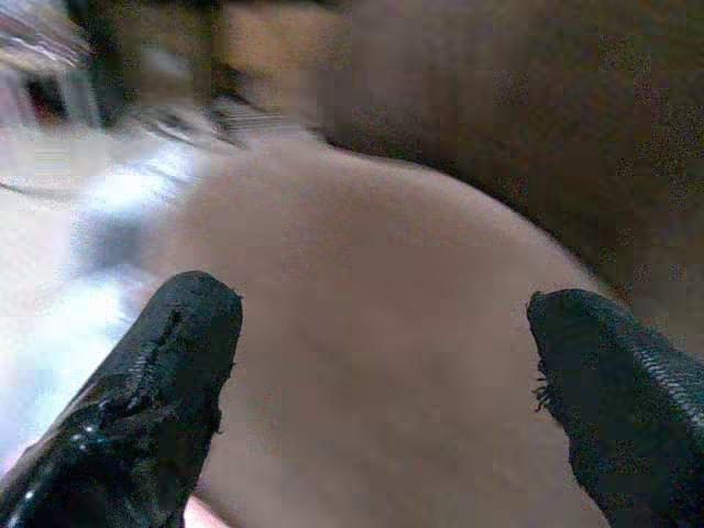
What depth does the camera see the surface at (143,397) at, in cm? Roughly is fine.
6

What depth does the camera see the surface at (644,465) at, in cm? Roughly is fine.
6

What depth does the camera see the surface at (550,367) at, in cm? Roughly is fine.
9

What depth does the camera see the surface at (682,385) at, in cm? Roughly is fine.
6

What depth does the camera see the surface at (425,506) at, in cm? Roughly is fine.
27

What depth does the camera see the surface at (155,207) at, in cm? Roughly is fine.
58

